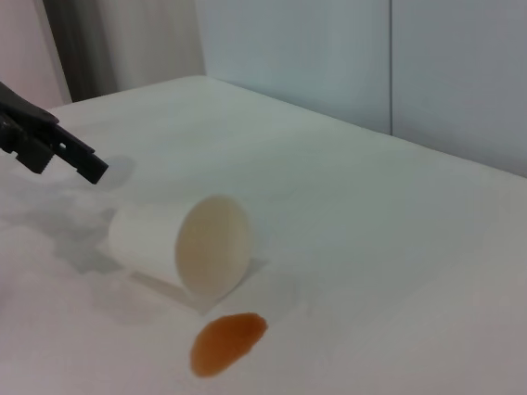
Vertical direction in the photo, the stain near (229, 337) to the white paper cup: up.
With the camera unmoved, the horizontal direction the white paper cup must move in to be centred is right.
